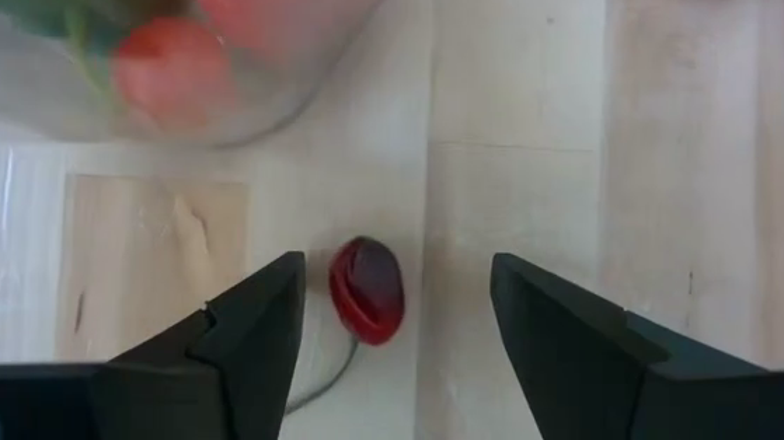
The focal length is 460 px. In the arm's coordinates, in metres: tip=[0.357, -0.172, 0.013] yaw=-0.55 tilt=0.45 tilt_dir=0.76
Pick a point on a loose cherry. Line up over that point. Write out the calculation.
Loose cherry: at (368, 290)
Spot straight below the gripper: (400, 271)
Offset right in the image ≈ -0.010 m
Offset up in the image ≈ -0.004 m
Image right, in the arm's axes = (cos(yaw), sin(yaw)) = (cos(-0.55), sin(-0.55)) = (0.853, -0.523)
Image up, in the arm's axes = (-sin(yaw), cos(yaw)) = (0.523, 0.853)
Move = offset right × image right + offset up × image up = -0.010 × (0.853, -0.523) + (-0.004) × (0.523, 0.853) = (-0.011, 0.002) m
Goal = tip + move = (0.357, -0.172) + (-0.011, 0.002) = (0.346, -0.170) m
Distance to move = √((-0.011)² + 0.002²) = 0.011 m
Already lined up (within 0.02 m)? 0.011 < 0.02, so yes
